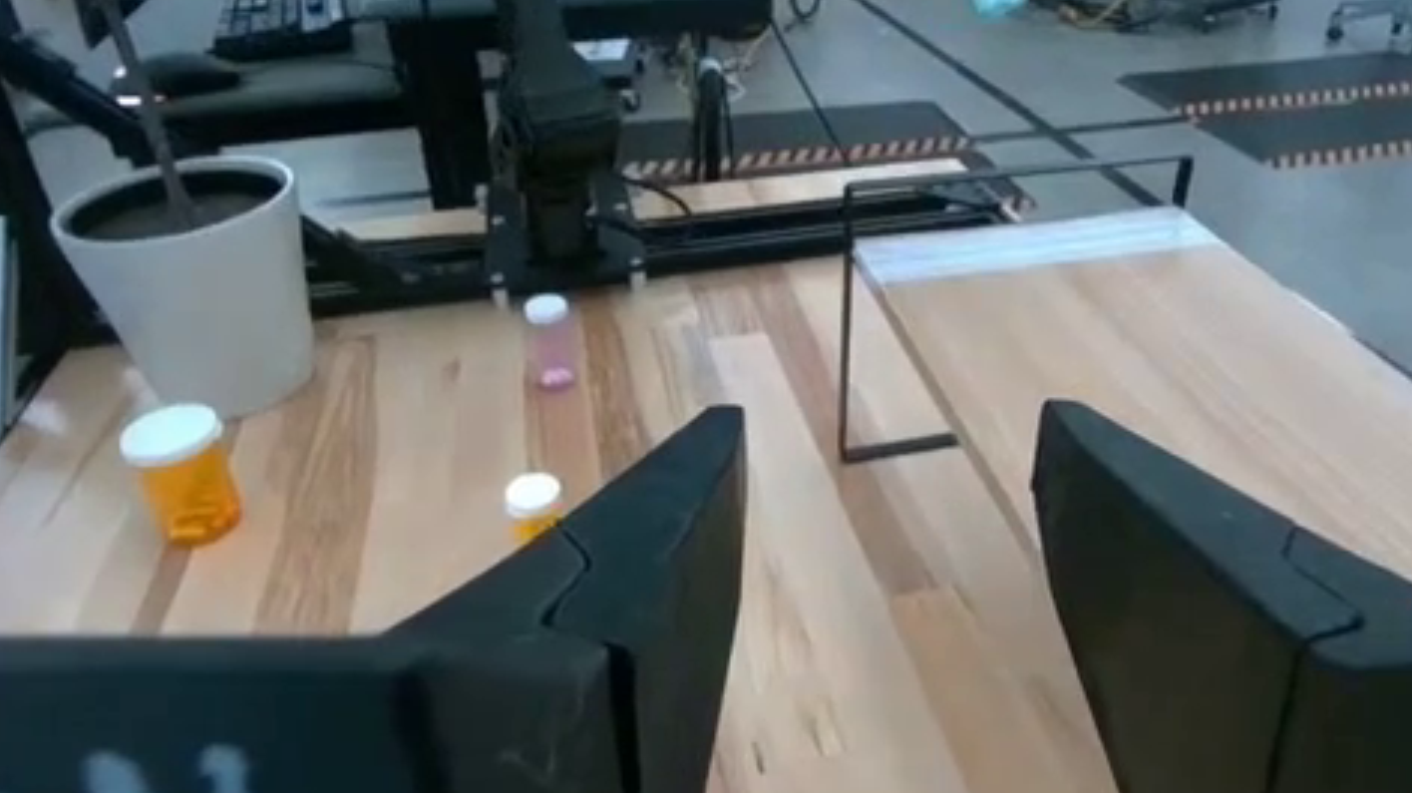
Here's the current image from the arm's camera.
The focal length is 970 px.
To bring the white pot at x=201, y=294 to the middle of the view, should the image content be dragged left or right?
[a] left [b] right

b

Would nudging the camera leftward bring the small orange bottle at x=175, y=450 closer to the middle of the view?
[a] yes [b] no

a

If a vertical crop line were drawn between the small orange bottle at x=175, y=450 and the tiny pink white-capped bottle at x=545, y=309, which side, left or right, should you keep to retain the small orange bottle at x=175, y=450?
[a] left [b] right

a

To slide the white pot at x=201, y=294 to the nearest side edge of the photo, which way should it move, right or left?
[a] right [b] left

b

